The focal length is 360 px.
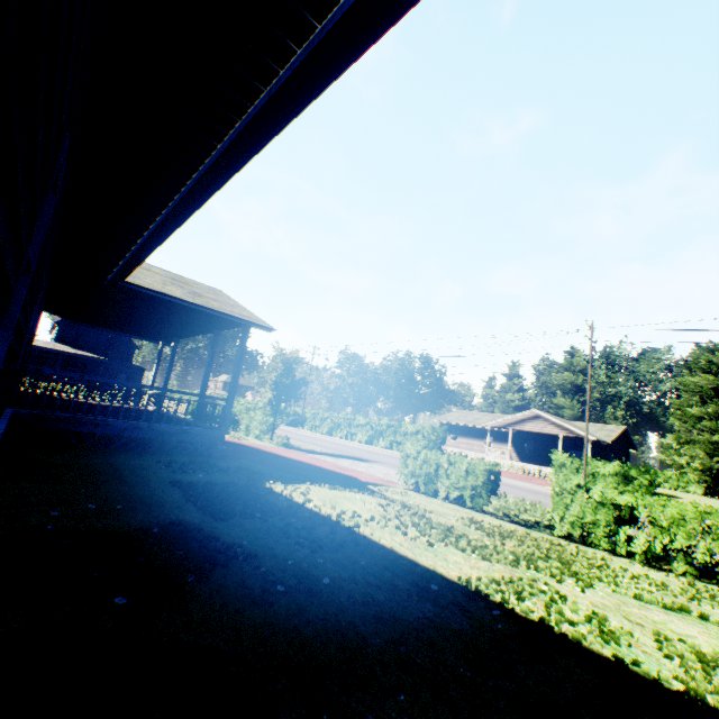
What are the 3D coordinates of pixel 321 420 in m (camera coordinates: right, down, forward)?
(-5.03, 8.18, 48.03)

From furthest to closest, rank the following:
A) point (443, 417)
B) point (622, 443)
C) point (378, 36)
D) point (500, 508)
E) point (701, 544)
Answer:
point (443, 417)
point (622, 443)
point (500, 508)
point (701, 544)
point (378, 36)

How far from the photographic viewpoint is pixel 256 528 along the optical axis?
517 cm

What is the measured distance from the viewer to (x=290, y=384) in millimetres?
24328

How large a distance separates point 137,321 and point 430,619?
49.4 feet

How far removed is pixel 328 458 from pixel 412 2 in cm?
2146

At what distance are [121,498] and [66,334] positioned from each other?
50280 millimetres

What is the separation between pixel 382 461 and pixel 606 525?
16.8 meters

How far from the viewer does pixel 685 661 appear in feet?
10.9

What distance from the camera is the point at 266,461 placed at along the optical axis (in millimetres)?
13039

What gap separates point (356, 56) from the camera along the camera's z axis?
8.12 ft

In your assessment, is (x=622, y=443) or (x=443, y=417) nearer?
(x=622, y=443)

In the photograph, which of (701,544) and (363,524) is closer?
(363,524)

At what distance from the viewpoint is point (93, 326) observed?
17391 millimetres

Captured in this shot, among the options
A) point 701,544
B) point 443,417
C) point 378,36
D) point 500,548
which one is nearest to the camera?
point 378,36

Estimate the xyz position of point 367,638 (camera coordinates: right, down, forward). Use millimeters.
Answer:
(70, 2304, 2967)

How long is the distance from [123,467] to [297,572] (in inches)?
219

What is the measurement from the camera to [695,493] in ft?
172

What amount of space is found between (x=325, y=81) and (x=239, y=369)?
9.65 metres

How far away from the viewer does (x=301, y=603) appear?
334cm

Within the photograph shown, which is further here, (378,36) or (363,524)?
(363,524)

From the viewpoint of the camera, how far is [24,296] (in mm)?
2928

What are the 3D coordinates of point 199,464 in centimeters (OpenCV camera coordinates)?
(-409, 268, 918)
